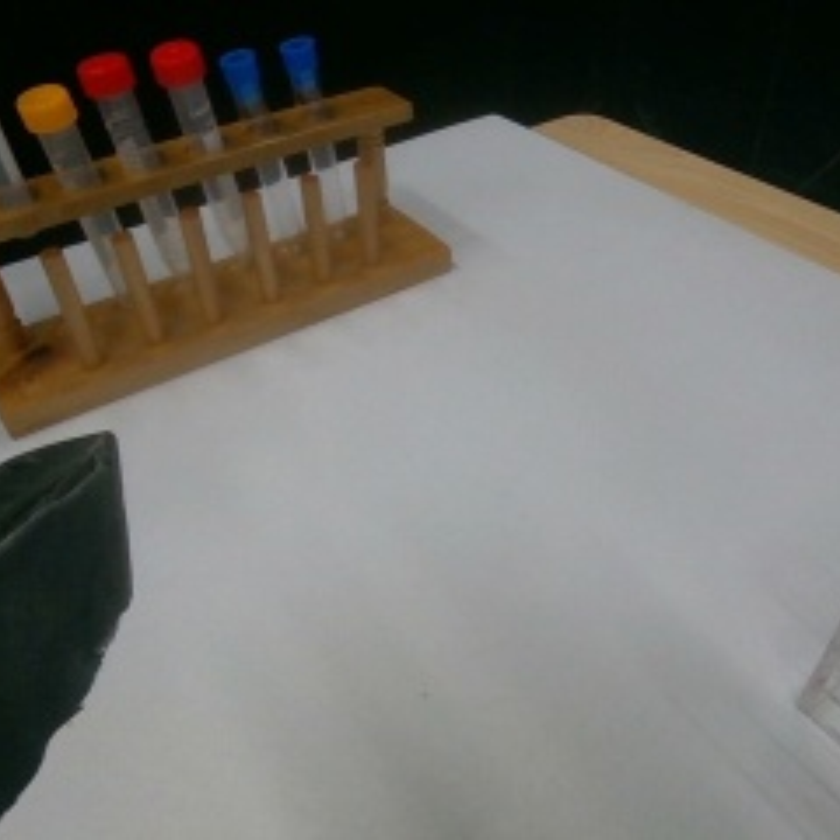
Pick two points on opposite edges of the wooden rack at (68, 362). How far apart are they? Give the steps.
Physical span: about 9.0 cm
Opposite edges: (159, 170), (215, 358)
Span in pixels = sqrt((215 - 159)^2 + (358 - 170)^2) = 196 px
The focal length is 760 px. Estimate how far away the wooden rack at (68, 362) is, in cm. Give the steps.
Distance from the camera = focal length * physical span / span in pixels = 760 * 9.0 / 196 = 34.9 cm
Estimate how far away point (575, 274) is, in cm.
42.0
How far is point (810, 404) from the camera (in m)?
0.33
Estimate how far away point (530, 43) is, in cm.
130.8
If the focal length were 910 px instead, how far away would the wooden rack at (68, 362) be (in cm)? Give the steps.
Distance from the camera = focal length * physical span / span in pixels = 910 * 9.0 / 196 = 41.8 cm
